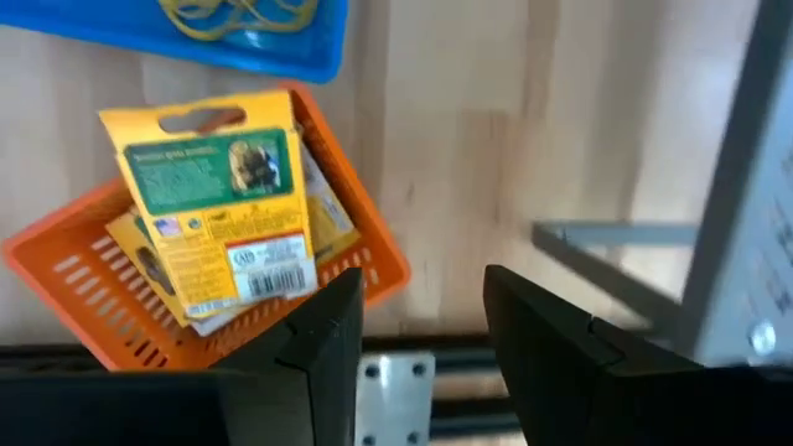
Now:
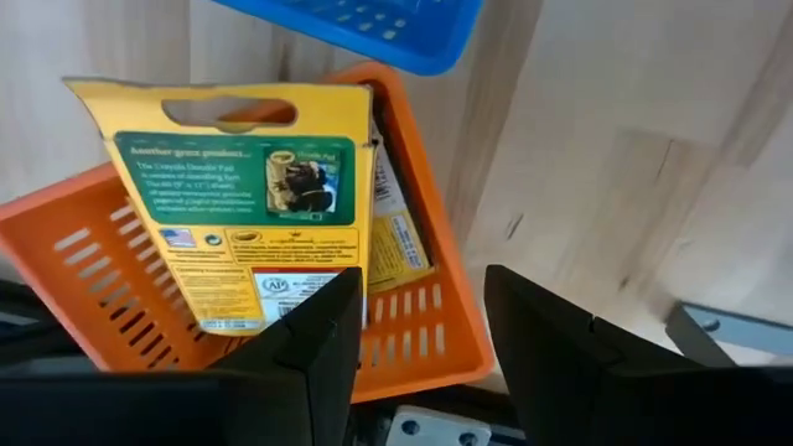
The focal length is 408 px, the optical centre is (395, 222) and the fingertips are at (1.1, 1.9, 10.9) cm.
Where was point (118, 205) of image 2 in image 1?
[97, 235]
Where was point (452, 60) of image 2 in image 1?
[336, 68]
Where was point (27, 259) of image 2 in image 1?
[38, 278]
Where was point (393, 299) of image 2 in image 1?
[335, 267]
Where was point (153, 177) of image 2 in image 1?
[151, 178]
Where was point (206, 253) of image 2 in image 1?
[189, 236]
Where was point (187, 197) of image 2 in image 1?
[175, 190]
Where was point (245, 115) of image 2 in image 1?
[211, 125]
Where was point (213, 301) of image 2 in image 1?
[196, 285]
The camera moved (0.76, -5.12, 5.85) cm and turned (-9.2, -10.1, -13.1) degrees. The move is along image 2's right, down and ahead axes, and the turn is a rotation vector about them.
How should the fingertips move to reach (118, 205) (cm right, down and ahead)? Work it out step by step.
Match in image 1: (97, 235)
Lens distortion: small
Without the rotation = (97, 235) rotated by (9.2, 10.1, 13.1) degrees = (202, 117)
Parallax in y = 117 - 205 = -88 px
Pixels from centre = 117 - 222 = -105 px
Depth = (focal length × move down - pixels from centre × move ahead) / parallax = (408 × (-5.12) - (-105) × 5.85) / (-88) = (-2088.96 - (-614.25)) / (-88) = -1474.71 / (-88) = 16.8 cm
Right of the camera ≈ -11.6 cm
Down from the camera ≈ -0.7 cm
Offset = (right, down, depth) - fingertips = (-11.6, -0.7, 16.8) - (1.1, 1.9, 10.9) = (-12.7, -2.6, 5.9) cm
Would the fingertips close on that exact spot? no
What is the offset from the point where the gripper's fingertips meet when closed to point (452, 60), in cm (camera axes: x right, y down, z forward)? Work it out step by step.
Match in image 1: (336, 68)
Lens distortion: small
Without the rotation = (336, 68) rotated by (9.2, 10.1, 13.1) degrees = (453, -13)
Parallax in y = -13 - 60 = -73 px
Pixels from centre = -13 - 222 = -235 px
Depth = (focal length × move down - pixels from centre × move ahead) / parallax = (408 × (-5.12) - (-235) × 5.85) / (-73) = (-2088.96 - (-1374.75)) / (-73) = -714.21 / (-73) = 9.8 cm
Right of the camera = (x - centre x) × depth / focal length = (452 - 395) × 9.8 / 408 = 1.4 cm
Down from the camera = (y - centre y) × depth / focal length = (60 - 222) × 9.8 / 408 = -3.9 cm
Offset = (right, down, depth) - fingertips = (1.4, -3.9, 9.8) - (1.1, 1.9, 10.9) = (0.3, -5.8, -1.1) cm
Would the fingertips close on that exact spot? no
